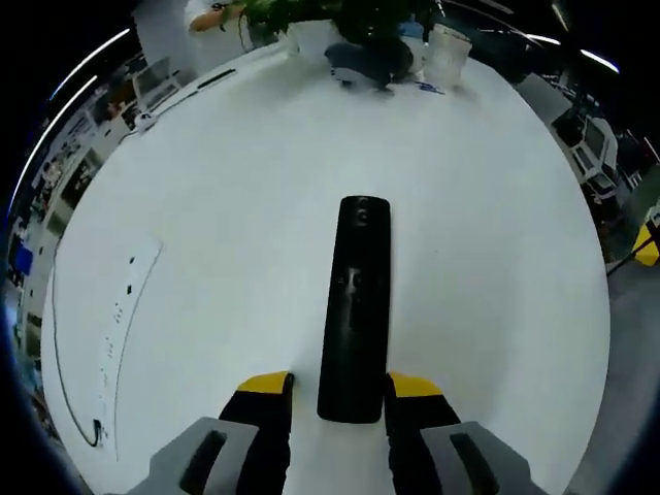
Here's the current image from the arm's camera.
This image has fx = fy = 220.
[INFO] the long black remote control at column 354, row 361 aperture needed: 0.039 meters
